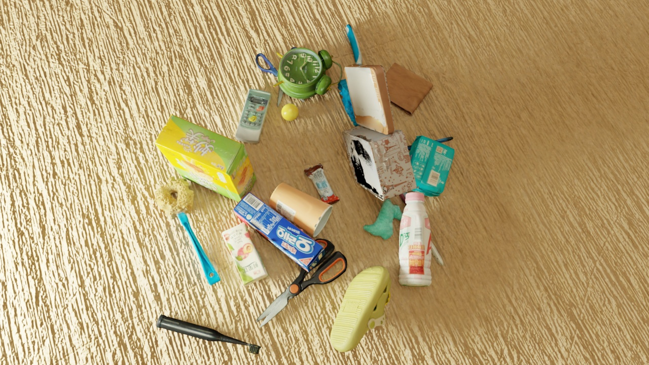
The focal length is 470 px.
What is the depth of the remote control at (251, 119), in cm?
109.9
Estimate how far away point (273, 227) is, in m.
0.953
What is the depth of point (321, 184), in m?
1.033
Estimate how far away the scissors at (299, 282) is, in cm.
98.2
